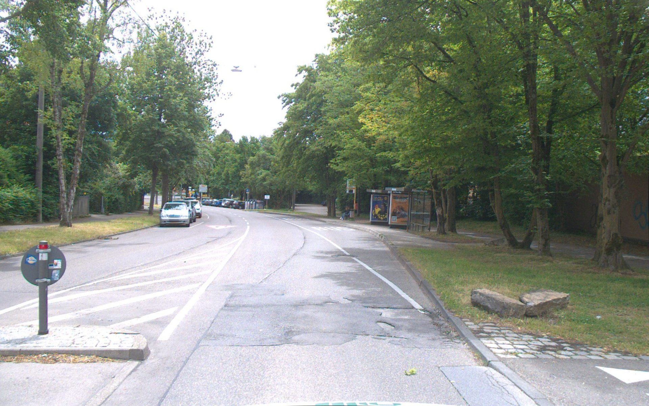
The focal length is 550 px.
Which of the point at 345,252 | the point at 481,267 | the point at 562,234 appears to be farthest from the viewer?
the point at 562,234

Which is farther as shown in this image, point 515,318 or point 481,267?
point 481,267

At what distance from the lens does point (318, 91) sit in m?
52.8

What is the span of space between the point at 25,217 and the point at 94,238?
7.22 meters

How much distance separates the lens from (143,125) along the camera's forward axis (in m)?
36.2

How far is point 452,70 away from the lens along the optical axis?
1231cm

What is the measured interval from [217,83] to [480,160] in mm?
36379

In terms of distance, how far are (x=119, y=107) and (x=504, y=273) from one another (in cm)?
2637

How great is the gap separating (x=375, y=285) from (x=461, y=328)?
12.0 ft

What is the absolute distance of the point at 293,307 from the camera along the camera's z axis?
803 centimetres

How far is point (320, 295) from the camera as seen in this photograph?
29.8 ft

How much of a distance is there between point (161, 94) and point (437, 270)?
3312cm

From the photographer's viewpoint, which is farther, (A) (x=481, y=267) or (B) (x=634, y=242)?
(B) (x=634, y=242)

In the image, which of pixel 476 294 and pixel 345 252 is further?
pixel 345 252

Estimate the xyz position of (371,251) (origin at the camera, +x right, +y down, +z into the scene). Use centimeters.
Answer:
(140, 163, 1805)

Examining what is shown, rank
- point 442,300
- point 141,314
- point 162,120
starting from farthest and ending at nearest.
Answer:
point 162,120 > point 442,300 > point 141,314

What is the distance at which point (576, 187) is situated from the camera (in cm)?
2675

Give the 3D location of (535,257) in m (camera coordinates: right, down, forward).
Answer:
(6.08, 1.64, 16.13)

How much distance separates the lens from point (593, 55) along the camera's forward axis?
9.16 metres

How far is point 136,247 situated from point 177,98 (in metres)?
22.4

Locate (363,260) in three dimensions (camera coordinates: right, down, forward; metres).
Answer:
(0.93, 1.61, 15.15)

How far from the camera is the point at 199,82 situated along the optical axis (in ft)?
149

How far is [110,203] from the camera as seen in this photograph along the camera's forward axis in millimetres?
45380
